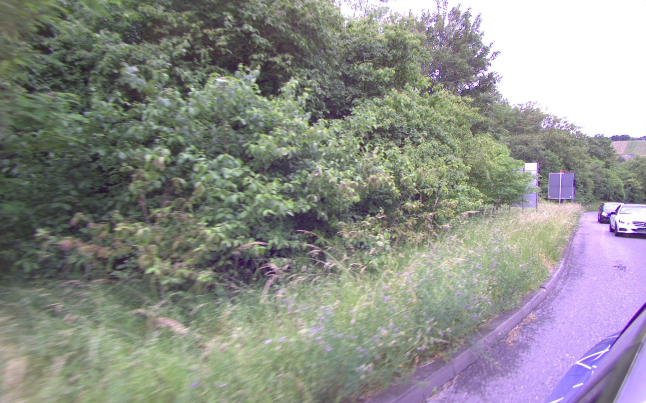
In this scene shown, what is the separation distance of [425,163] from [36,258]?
625 centimetres

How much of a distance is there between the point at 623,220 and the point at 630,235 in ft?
2.21

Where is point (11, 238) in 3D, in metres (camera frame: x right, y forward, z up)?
(-3.75, 4.07, -0.48)

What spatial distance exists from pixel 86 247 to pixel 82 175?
81.6 inches

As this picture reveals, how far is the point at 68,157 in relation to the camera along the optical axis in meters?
4.96

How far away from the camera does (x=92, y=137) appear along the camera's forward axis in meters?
4.31

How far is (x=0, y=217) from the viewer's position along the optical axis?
12.2ft

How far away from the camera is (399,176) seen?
6.01 metres

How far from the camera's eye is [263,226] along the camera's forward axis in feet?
13.4

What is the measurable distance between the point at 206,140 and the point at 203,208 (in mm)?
982

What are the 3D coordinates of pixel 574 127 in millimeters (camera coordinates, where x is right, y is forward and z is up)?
(42747, 55921, 11369)

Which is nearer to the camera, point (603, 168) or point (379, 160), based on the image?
point (379, 160)

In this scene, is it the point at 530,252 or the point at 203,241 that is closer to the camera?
the point at 203,241

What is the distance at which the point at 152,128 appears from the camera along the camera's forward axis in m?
4.43

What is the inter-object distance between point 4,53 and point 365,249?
6.40 m

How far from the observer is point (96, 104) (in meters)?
3.91

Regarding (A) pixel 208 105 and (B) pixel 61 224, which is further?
(B) pixel 61 224

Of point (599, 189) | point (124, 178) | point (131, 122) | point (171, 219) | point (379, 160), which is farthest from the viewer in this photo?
point (599, 189)

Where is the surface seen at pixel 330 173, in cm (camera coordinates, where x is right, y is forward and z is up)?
(16, 457, 32)

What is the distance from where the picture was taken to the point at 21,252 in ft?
12.1

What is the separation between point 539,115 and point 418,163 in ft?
192

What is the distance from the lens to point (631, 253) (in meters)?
9.55

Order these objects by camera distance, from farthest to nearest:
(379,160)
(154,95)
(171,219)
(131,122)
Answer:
(379,160) → (131,122) → (171,219) → (154,95)
